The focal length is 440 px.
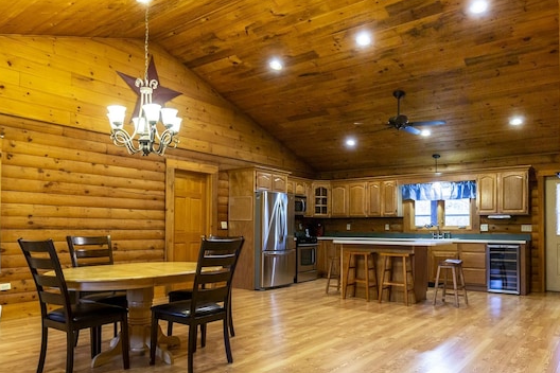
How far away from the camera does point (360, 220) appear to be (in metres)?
9.51

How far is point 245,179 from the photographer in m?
7.51

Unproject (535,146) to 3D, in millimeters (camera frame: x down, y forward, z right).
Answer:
(-668, 7424, 4302)

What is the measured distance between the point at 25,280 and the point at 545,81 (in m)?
7.02

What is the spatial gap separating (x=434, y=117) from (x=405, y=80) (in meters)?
1.13

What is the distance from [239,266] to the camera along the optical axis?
755cm

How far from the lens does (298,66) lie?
656 centimetres

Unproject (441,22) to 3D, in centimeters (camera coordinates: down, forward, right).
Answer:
(-193, 522, 191)

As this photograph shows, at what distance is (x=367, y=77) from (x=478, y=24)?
5.52ft

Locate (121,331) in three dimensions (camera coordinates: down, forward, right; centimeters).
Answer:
(109, 327, -119)

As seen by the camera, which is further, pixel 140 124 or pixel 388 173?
pixel 388 173

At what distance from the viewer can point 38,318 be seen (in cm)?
501

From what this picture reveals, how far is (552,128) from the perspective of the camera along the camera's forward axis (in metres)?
6.87

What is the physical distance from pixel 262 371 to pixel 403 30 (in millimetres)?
4305

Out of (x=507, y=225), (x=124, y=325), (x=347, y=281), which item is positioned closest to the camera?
(x=124, y=325)

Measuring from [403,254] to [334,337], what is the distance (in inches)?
82.1

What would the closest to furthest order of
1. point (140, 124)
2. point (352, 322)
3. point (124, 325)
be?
point (124, 325) → point (140, 124) → point (352, 322)

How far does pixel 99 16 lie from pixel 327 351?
443 cm

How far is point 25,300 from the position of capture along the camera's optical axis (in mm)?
5095

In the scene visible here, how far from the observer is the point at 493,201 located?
25.1 ft

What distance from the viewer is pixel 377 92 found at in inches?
266

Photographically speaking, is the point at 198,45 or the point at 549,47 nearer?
the point at 549,47

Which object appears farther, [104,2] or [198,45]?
[198,45]
